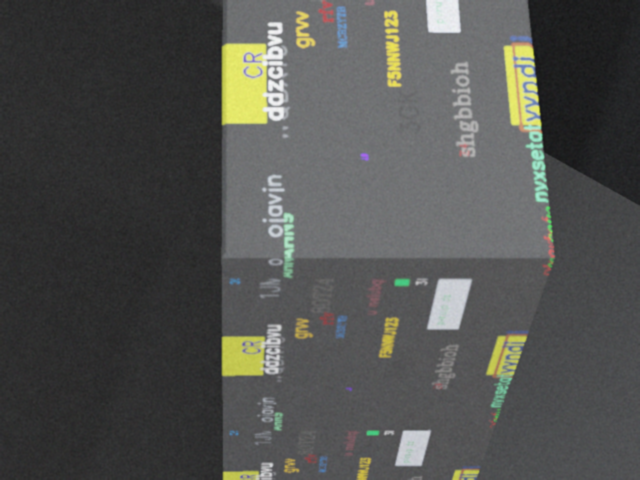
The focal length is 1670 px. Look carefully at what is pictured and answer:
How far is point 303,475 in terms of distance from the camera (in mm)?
401

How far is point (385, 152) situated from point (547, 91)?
305 mm

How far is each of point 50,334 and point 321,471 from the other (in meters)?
0.219

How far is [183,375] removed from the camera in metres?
0.589

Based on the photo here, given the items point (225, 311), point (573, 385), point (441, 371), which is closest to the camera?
point (225, 311)

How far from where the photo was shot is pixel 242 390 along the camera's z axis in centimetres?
35.7

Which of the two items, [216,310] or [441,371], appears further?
[216,310]

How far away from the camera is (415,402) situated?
36.5 centimetres

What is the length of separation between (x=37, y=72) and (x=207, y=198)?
0.286 ft

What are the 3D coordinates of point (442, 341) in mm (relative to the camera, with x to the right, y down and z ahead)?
(25, 21, 338)

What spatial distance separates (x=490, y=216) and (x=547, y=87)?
30.7cm

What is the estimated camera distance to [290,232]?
307mm

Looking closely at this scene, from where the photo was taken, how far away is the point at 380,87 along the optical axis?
32.4cm

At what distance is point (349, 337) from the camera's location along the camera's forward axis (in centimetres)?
33.5

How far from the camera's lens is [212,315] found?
602mm

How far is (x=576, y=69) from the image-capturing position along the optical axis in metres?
0.592

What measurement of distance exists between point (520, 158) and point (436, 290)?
0.030 meters

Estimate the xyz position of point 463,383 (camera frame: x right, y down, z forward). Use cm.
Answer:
(3.1, 3.1, 35.6)

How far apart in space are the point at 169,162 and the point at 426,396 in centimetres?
28.9

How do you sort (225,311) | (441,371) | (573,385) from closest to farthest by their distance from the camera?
(225,311)
(441,371)
(573,385)

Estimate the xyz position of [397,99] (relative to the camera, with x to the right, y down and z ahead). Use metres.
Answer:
(0.015, -0.027, 0.323)

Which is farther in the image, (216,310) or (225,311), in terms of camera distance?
(216,310)
